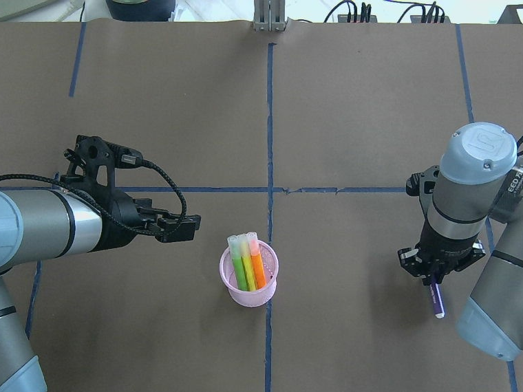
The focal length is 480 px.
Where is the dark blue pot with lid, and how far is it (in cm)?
(121, 9), 111.1 cm
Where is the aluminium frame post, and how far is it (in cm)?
(268, 15), 99.4 cm
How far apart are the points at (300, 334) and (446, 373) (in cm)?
24.6
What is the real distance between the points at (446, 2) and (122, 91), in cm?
82.1
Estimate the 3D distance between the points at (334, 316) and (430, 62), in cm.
58.6
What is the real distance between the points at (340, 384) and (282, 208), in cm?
32.6
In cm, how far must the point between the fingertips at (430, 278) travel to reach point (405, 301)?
5.9
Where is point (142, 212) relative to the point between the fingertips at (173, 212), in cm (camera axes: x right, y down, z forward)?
-2.1, 0.7, -9.2
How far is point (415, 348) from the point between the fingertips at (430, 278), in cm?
12.2
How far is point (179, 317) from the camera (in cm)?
81.3
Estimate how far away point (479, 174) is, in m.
0.537
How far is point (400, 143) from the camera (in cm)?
93.7
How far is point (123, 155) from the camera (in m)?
0.543
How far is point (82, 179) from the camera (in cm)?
55.1
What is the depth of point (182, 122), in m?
0.945
